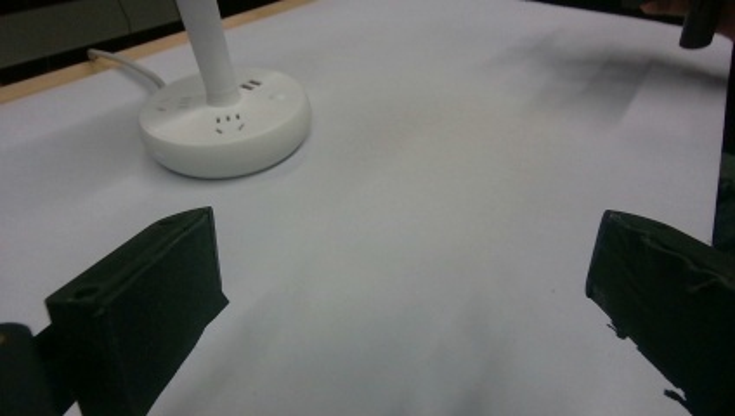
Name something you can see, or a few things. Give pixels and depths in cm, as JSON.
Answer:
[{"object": "desk lamp", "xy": [222, 111], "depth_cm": 25.6}]

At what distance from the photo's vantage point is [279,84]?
11.43 inches

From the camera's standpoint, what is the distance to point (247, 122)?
24.8cm

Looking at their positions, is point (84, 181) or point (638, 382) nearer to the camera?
point (638, 382)

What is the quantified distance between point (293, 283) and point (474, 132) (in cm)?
18.7

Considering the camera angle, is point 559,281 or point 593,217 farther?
point 593,217

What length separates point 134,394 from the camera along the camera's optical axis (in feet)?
0.204

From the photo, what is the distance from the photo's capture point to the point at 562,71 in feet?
1.248

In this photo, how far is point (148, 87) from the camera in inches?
13.79

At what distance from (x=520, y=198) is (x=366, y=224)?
0.331ft

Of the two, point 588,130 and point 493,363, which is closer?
point 493,363

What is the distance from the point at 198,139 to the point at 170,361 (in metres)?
0.190

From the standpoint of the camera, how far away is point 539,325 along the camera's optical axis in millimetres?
175

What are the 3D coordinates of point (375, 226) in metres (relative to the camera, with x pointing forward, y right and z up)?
(0.221, 0.004, -0.010)

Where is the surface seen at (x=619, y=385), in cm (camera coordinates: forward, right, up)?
(15.4, 10.4, -7.3)

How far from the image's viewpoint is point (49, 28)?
4.240ft

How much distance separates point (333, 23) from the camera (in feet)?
1.586

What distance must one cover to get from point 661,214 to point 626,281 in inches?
7.82
